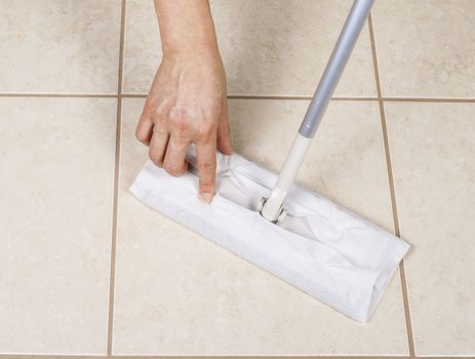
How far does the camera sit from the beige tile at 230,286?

36.0 inches.

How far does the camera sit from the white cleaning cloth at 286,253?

35.1 inches.

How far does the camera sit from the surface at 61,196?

37.4 inches.

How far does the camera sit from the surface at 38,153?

38.2 inches.

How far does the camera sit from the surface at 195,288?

35.9 inches.

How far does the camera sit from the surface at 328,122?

39.3 inches.

